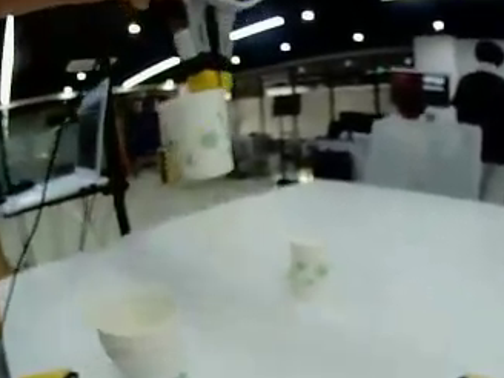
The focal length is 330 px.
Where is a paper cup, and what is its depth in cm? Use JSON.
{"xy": [194, 122], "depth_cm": 28.4}
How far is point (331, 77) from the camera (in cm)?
514.0
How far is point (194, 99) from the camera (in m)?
0.277
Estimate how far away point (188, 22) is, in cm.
27.5
